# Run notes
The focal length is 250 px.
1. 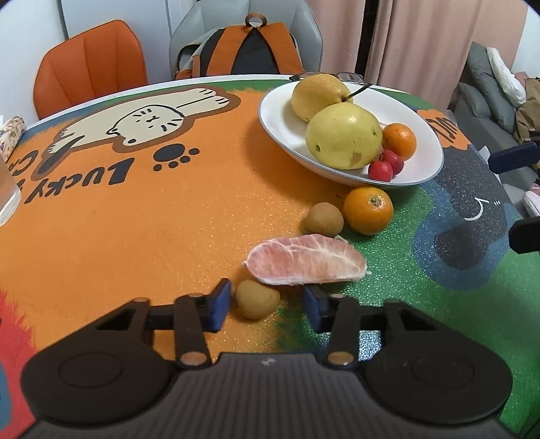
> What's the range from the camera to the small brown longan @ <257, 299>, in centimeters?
14.3
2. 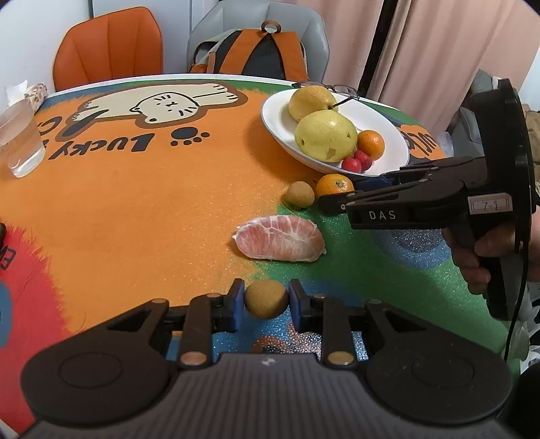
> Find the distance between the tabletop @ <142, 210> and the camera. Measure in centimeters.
23.3
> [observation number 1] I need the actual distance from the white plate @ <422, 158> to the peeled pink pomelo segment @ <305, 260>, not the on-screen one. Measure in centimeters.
18.8
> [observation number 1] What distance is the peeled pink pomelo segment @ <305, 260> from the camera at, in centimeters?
15.0
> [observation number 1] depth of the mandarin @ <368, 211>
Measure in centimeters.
17.2
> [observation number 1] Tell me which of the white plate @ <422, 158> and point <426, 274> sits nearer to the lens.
point <426, 274>
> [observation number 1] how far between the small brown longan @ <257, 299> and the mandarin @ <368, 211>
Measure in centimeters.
10.0
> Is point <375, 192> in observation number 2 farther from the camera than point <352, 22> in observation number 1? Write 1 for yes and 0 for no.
0
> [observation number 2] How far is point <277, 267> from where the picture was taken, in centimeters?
21.5
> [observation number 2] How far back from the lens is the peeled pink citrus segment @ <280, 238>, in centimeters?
21.2
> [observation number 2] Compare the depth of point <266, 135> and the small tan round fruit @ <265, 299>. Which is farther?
point <266, 135>
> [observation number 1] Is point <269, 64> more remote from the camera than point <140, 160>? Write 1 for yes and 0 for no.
1
